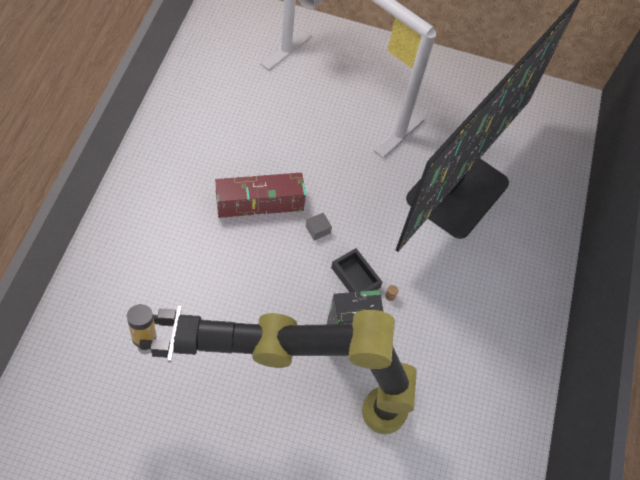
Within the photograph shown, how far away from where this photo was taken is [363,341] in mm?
1274

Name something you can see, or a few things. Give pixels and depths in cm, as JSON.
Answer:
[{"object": "bottle", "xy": [141, 325], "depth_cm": 135.8}, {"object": "monitor", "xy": [473, 145], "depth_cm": 166.3}]

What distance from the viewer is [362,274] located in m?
1.770

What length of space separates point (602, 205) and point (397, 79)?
1.984ft

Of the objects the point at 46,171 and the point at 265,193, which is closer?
the point at 265,193

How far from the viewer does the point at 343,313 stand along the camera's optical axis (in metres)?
1.527

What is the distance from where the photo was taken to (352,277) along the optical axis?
1.764 m

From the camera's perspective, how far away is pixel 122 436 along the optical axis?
156.0 centimetres

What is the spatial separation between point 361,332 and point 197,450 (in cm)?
48.4

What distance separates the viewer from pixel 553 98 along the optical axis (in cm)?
206.1

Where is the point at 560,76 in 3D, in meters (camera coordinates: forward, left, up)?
(2.089, -0.620, 0.422)

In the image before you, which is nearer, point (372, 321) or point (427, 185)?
point (372, 321)

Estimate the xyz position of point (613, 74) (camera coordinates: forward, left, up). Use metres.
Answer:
(2.016, -0.731, 0.412)

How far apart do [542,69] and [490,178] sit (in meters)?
0.276

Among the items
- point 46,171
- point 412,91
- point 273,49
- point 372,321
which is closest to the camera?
point 372,321

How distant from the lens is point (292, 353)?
4.503ft

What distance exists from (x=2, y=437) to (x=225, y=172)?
0.734m

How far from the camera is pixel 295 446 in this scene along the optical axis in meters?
1.580
